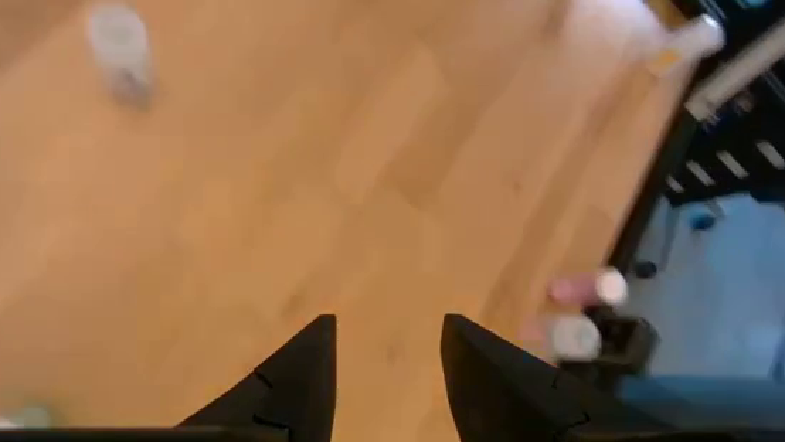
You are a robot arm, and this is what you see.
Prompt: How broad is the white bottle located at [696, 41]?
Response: 1.4 inches

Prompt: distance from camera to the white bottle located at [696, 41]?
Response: 18.1 inches

